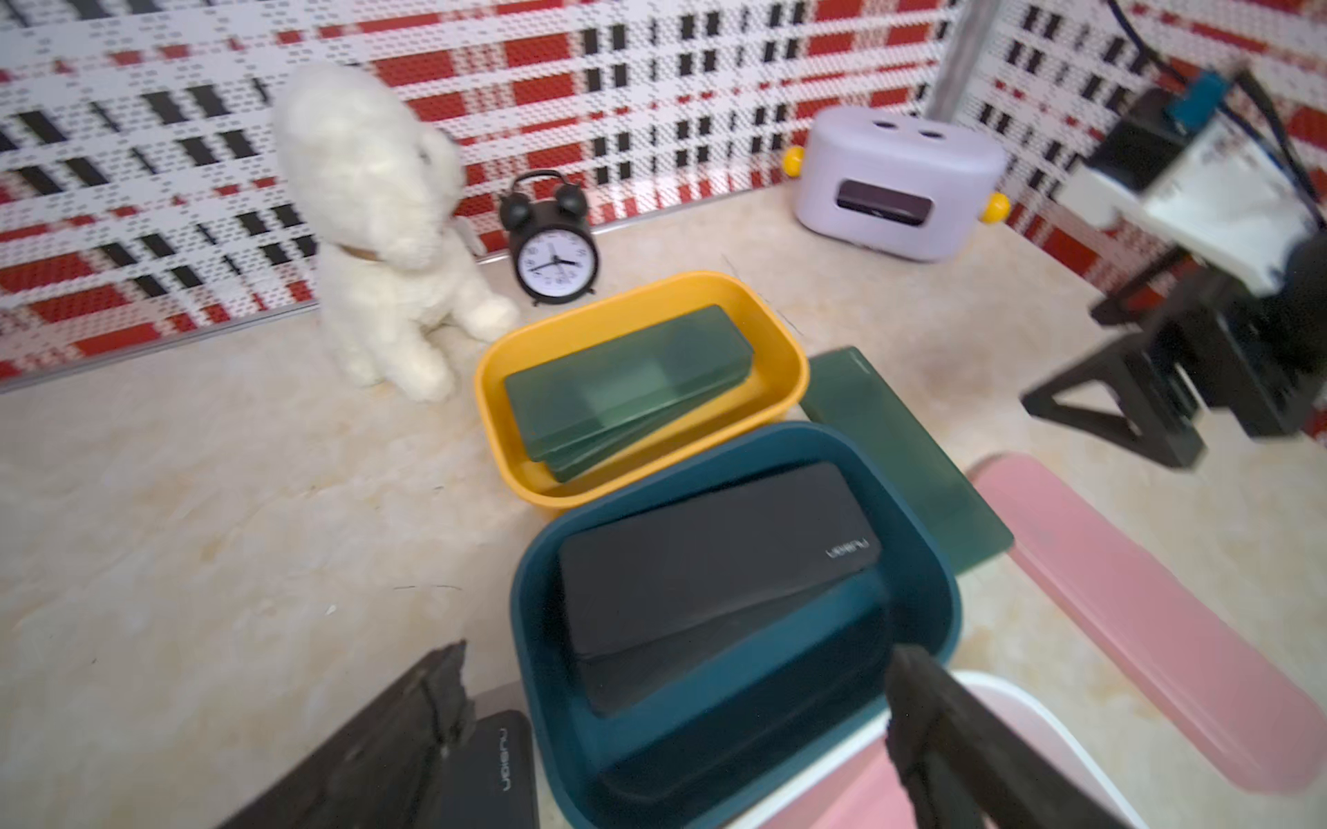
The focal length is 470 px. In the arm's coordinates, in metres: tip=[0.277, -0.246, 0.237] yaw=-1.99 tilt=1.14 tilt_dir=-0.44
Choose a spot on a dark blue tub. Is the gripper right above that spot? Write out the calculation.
Dark blue tub: at (674, 764)
Spot straight below the gripper: (659, 757)
Gap right in the image ≈ 0.009 m
Gap up in the image ≈ -0.004 m
Image right, in the arm's axes = (cos(yaw), sin(yaw)) = (cos(-1.99), sin(-1.99)) = (-0.407, -0.913)
Image up, in the arm's axes = (-sin(yaw), cos(yaw)) = (0.913, -0.407)
Move = gap right × image right + gap up × image up = 0.009 × (-0.407, -0.913) + (-0.004) × (0.913, -0.407) = (-0.007, -0.007) m
Goal = tip + move = (0.277, -0.246) + (-0.007, -0.007) = (0.270, -0.253) m
Length of the move = √((-0.007)² + (-0.007)²) = 0.010 m
Lined up (within 0.02 m)? 0.010 < 0.02, so yes
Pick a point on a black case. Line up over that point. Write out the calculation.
Black case: at (679, 565)
Spot straight below the gripper: (659, 757)
Gap right in the image ≈ 0.011 m
Gap up in the image ≈ 0.085 m
Image right, in the arm's axes = (cos(yaw), sin(yaw)) = (cos(-1.99), sin(-1.99)) = (-0.407, -0.913)
Image up, in the arm's axes = (-sin(yaw), cos(yaw)) = (0.913, -0.407)
Move = gap right × image right + gap up × image up = 0.011 × (-0.407, -0.913) + 0.085 × (0.913, -0.407) = (0.073, -0.045) m
Goal = tip + move = (0.277, -0.246) + (0.073, -0.045) = (0.350, -0.291) m
Length of the move = √(0.073² + (-0.045)²) = 0.086 m
Lined up before the move (within 0.02 m)? 0.086 ≥ 0.02, so no
